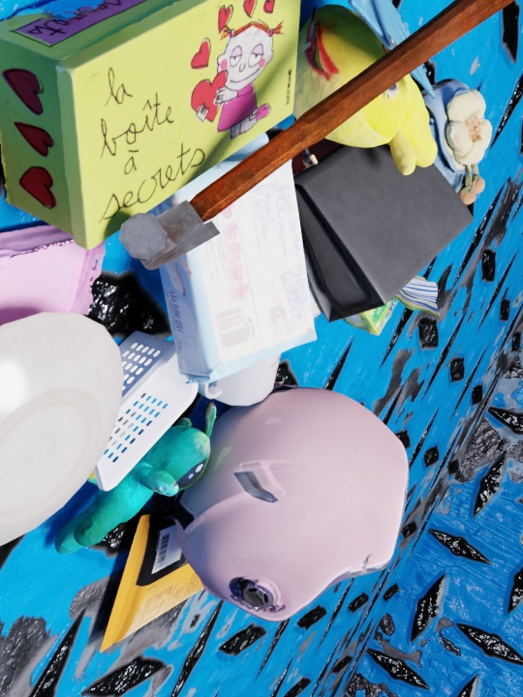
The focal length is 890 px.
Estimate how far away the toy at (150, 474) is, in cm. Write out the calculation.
Opposite edges: (60, 553), (216, 407)
Physical size ≈ 19.3 cm
Size in pixels = sqrt((216 - 60)^2 + (553 - 407)^2) = 214 px
Depth = focal length * physical size / size in pixels = 890 * 19.3 / 214 = 80.3 cm
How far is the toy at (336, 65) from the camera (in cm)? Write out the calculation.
Opposite edges: (298, 49), (437, 149)
Physical size ≈ 15.1 cm
Size in pixels = sqrt((437 - 298)^2 + (149 - 49)^2) = 171 px
Depth = focal length * physical size / size in pixels = 890 * 15.1 / 171 = 78.6 cm
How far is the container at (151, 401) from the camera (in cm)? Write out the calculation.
Opposite edges: (142, 331), (107, 490)
Physical size ≈ 13.5 cm
Size in pixels = sqrt((142 - 107)^2 + (490 - 331)^2) = 163 px
Depth = focal length * physical size / size in pixels = 890 * 13.5 / 163 = 73.7 cm
